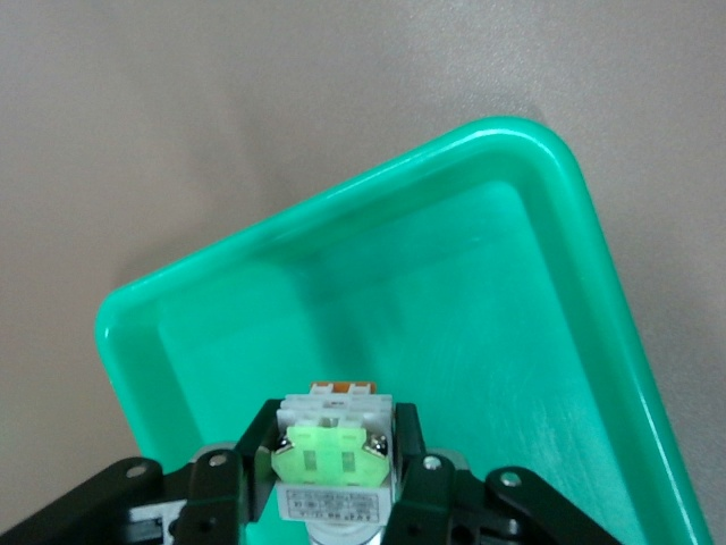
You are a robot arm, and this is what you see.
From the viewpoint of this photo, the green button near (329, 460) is 5 inches away.
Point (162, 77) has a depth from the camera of 9 inches.
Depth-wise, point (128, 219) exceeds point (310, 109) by 2 inches.
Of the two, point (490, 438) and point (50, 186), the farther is point (50, 186).
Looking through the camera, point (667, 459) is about 6 inches away.
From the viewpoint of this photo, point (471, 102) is 7 inches away.
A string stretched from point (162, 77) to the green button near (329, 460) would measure 8 inches.
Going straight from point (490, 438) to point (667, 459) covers 3 inches.
